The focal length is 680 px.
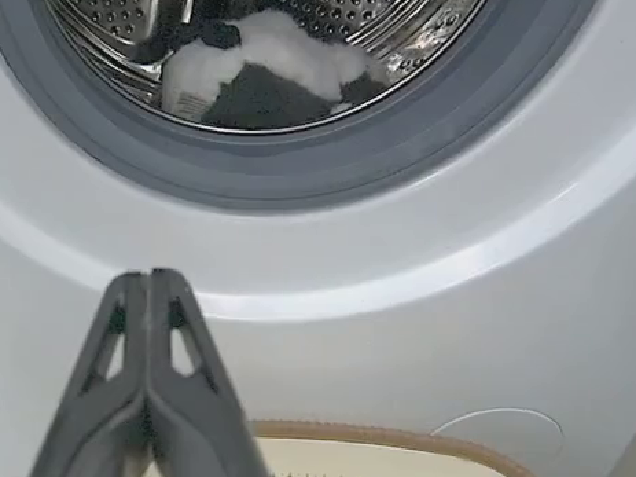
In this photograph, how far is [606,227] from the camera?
0.468 meters

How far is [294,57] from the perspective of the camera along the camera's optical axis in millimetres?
548

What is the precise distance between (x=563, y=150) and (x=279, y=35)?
0.229 meters

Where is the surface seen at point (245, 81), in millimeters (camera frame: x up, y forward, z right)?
(124, 532, -59)

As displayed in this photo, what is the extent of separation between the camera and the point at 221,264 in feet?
1.533

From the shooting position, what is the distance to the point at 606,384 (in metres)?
0.559

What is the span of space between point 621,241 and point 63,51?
36.7 centimetres

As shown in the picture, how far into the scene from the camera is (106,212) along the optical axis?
1.415ft

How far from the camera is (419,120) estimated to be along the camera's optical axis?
0.447 m

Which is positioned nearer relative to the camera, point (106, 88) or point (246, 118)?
point (106, 88)

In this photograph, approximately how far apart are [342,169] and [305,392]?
0.600ft

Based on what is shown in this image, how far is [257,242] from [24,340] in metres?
0.187

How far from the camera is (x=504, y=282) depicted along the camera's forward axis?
48.3cm

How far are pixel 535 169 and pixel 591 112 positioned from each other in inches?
1.75

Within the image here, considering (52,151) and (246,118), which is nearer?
(52,151)

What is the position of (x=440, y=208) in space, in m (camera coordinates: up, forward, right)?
(0.019, 0.467, 0.074)

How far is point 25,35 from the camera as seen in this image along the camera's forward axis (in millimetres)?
353

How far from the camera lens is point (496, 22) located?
43.7 centimetres

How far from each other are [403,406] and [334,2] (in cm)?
42.8

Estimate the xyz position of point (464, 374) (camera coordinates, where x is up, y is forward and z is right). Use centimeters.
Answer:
(-10.0, 53.3, 10.2)
